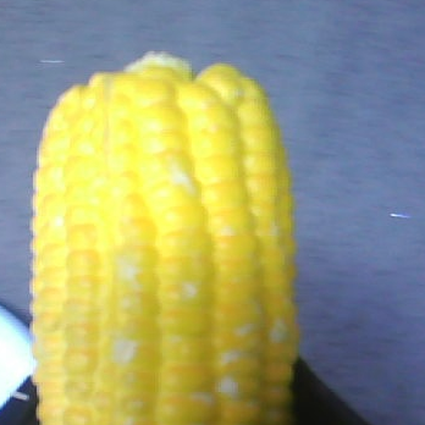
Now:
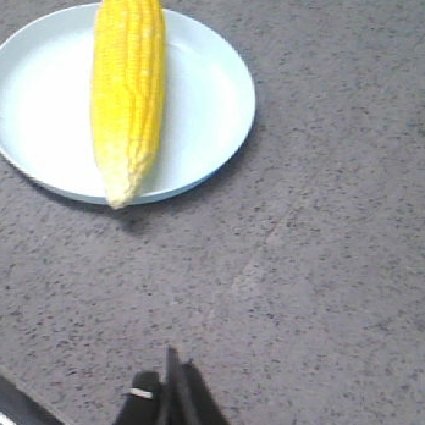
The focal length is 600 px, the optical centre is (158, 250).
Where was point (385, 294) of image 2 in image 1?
out of view
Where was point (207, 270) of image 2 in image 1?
out of view
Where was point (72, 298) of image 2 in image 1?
out of view
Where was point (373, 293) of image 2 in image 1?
out of view
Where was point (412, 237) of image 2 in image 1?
out of view
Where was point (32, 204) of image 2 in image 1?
out of view
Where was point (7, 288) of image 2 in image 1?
out of view
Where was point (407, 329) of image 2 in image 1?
out of view
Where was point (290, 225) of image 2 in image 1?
out of view
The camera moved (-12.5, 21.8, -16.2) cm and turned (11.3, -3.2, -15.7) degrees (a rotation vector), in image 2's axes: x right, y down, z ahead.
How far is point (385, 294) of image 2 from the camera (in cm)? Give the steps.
Same point in image 1: out of view, so can't triangulate
Depth ≈ 35.5 cm
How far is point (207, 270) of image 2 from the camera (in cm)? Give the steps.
Same point in image 1: out of view, so can't triangulate
Depth ≈ 35.6 cm
